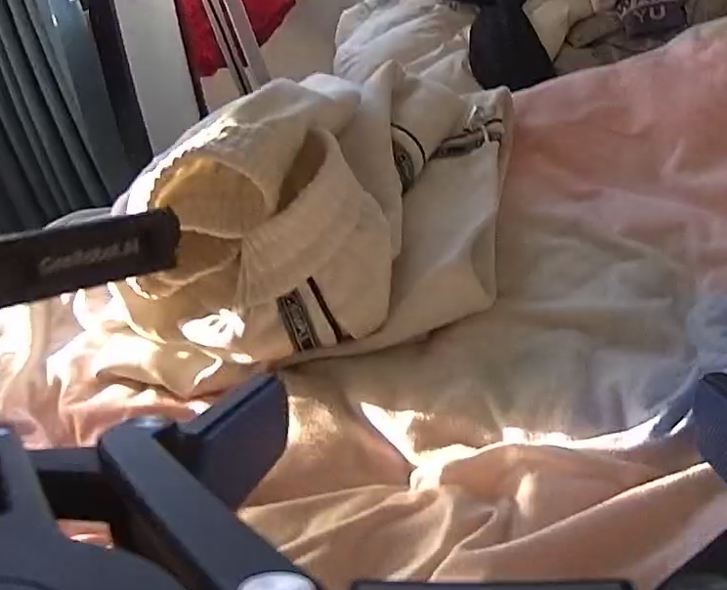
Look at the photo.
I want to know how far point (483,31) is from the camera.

111.8 centimeters

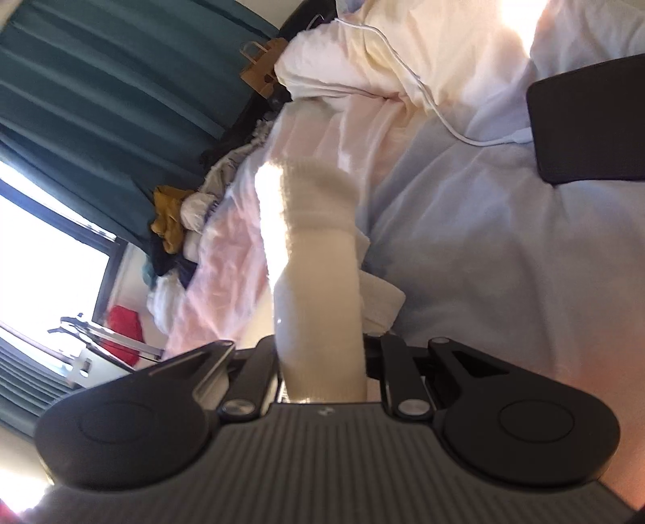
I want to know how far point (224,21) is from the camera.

126.6 centimeters

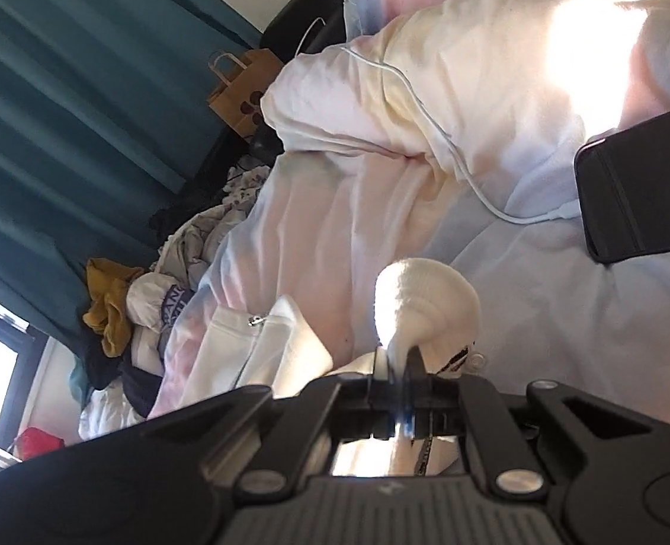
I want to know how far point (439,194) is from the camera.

36.2 centimeters

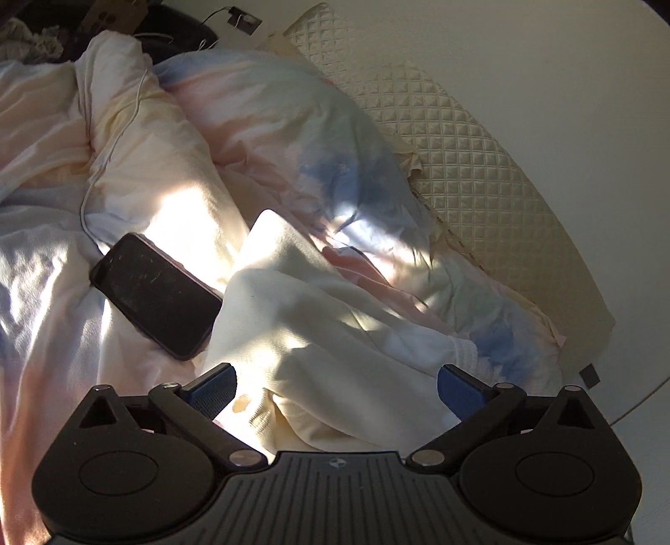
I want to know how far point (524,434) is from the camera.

6.2 centimeters

